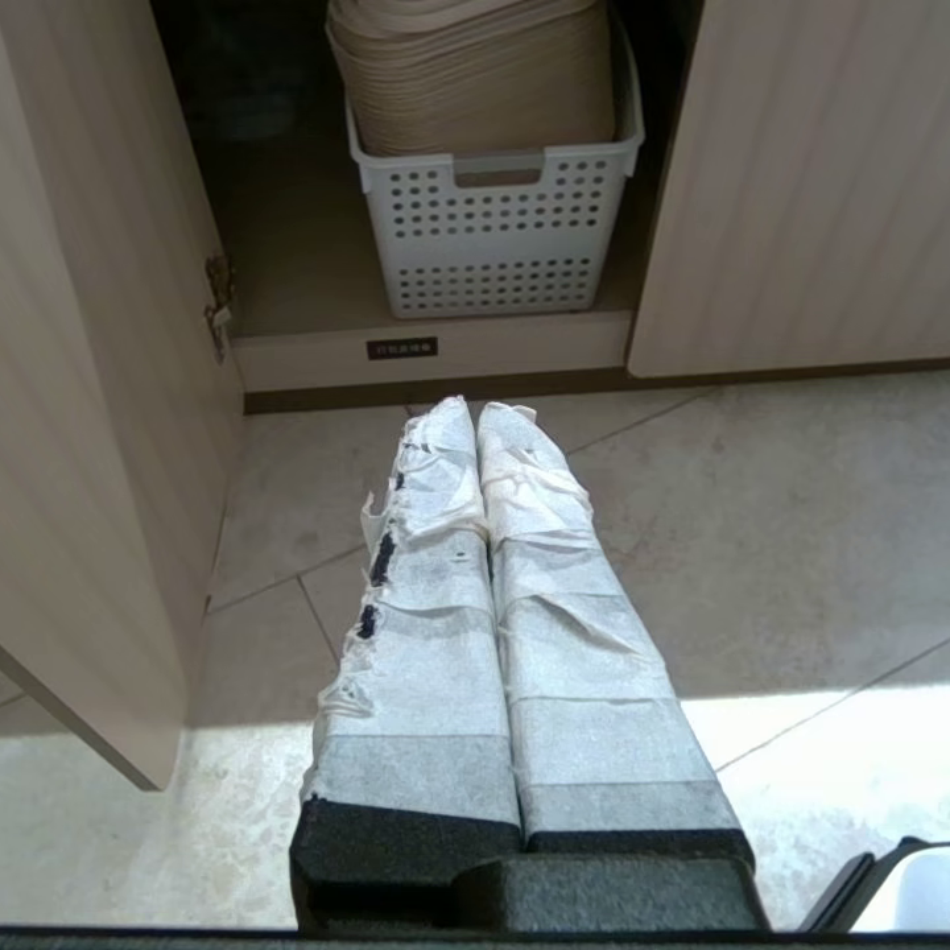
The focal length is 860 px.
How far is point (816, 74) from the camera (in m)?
0.61
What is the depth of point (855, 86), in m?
0.61
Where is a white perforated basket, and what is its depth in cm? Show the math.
Location: (491, 248)
Opposite edges: (374, 225), (637, 156)
Apparent size = √((637 − 374)² + (225 − 156)²) = 272 px
Real size ≈ 24.0 cm
Distance from the camera = focal length × real size ÷ apparent size = 860 × 24.0 ÷ 272 = 75.9 cm
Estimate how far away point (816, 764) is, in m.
0.69
